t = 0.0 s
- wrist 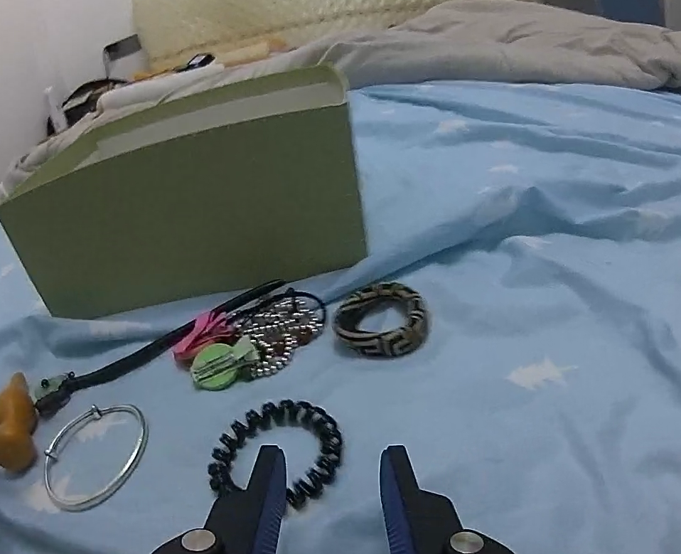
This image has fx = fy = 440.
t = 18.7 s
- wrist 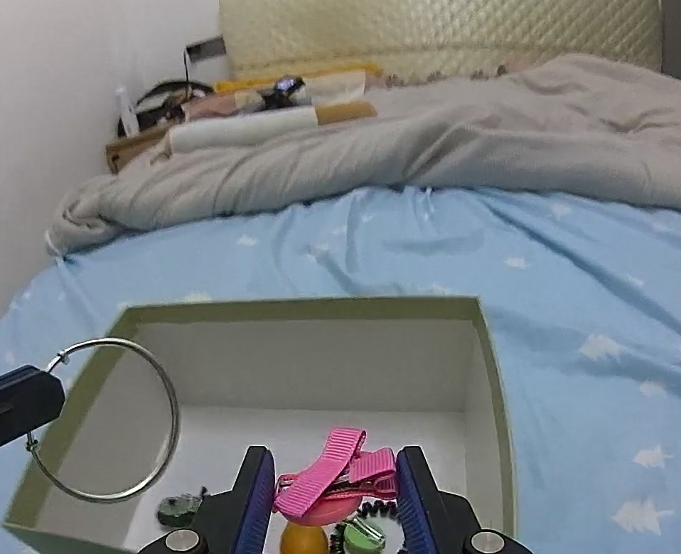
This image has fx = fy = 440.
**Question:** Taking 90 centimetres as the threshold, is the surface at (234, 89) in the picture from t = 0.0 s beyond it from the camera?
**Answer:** Nope.

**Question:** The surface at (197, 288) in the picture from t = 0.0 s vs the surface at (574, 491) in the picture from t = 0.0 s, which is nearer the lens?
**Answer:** The surface at (574, 491) in the picture from t = 0.0 s.

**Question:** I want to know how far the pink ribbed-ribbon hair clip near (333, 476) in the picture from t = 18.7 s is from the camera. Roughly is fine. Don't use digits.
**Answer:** Eleven centimetres.

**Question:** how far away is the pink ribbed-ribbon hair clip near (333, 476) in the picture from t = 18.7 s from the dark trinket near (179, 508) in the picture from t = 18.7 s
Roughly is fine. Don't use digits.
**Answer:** Twenty-one centimetres.

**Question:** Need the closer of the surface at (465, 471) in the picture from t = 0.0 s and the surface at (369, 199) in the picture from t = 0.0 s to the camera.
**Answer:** The surface at (465, 471) in the picture from t = 0.0 s.

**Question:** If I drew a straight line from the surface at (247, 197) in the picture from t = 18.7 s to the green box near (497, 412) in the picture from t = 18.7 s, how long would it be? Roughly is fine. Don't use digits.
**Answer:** Fifty-five centimetres.

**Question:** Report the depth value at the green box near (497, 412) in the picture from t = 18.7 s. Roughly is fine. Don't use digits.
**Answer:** Nineteen centimetres.

